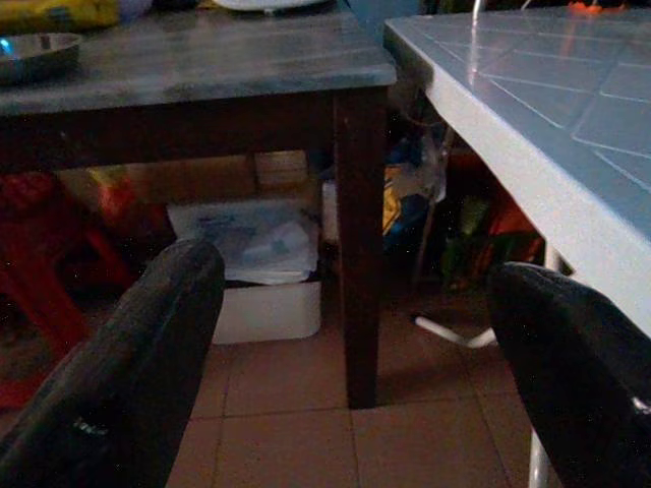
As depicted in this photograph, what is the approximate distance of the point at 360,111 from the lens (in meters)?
0.445

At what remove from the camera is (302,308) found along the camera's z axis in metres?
0.923

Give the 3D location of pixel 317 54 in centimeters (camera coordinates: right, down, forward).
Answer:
(-1.2, -21.8, 47.0)

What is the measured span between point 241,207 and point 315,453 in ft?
1.853

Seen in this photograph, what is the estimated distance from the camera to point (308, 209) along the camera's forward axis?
0.991m

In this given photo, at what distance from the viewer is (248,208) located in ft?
3.256

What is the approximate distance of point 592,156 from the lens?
0.240 metres

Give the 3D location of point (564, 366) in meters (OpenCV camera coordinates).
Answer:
(0.041, 0.021, 0.072)

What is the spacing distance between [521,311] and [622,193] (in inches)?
6.49

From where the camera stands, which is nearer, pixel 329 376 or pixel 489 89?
pixel 489 89

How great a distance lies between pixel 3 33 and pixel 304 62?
555 mm

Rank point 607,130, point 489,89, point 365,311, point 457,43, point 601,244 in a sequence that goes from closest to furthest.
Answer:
1. point 601,244
2. point 607,130
3. point 489,89
4. point 457,43
5. point 365,311

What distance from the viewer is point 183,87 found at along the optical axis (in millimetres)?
405

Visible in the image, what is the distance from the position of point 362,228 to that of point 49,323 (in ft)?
2.077

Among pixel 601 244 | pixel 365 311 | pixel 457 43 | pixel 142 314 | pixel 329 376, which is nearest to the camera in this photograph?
pixel 142 314

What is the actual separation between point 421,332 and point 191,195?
2.151ft

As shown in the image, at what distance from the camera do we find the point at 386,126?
460 mm

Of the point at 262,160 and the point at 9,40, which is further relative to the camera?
the point at 262,160

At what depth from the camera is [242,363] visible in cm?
97.5

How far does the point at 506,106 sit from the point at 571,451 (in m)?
0.299

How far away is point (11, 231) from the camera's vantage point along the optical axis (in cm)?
69.1

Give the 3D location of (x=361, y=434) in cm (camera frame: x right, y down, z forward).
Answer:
(6.7, 38.3, 82.5)

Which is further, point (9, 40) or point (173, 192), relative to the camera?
point (173, 192)
